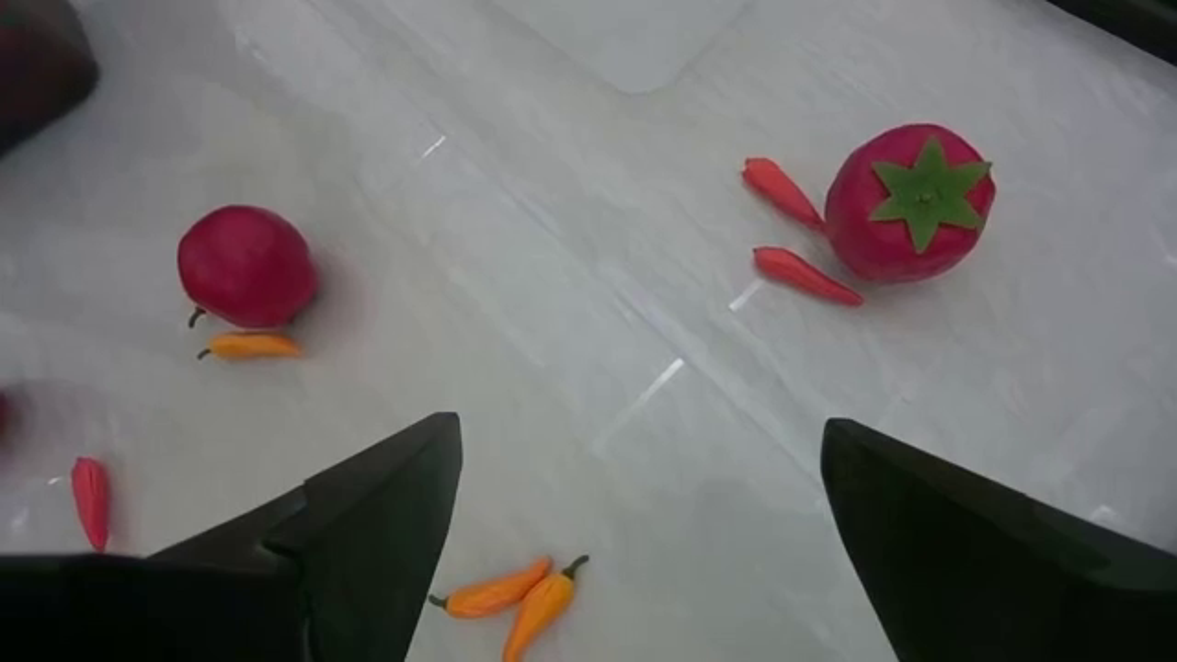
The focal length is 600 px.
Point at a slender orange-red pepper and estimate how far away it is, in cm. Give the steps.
Position in the image: (488, 596)
Edge pixels: (446, 609), (543, 576)
Apparent size = √((543 − 446)² + (609 − 576)²) = 102 px
True size ≈ 5.0 cm
Depth = focal length × true size ÷ apparent size = 600 × 5.0 ÷ 102 = 29.4 cm
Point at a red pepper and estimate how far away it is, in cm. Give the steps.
Position in the image: (778, 260)
Edge pixels: (754, 254), (862, 297)
Apparent size = √((862 − 754)² + (297 − 254)²) = 116 px
True size ≈ 5.5 cm
Depth = focal length × true size ÷ apparent size = 600 × 5.5 ÷ 116 = 28.4 cm
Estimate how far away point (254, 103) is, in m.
0.410
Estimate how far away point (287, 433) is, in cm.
33.6
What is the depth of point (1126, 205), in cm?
28.4
